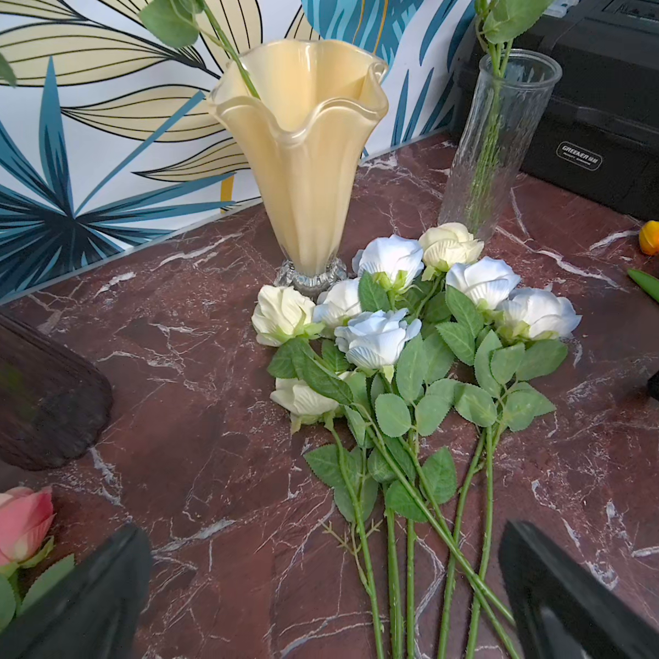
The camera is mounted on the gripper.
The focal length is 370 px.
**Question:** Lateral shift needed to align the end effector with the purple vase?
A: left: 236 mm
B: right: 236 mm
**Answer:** A

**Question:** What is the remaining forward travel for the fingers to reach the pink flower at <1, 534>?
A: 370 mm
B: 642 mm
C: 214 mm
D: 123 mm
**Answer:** D

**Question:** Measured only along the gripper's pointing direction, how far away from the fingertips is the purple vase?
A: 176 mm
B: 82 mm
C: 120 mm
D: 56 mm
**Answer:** A

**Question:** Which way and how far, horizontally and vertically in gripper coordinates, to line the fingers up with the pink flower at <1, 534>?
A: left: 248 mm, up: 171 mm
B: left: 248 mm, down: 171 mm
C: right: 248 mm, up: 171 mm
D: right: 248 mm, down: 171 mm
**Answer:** B

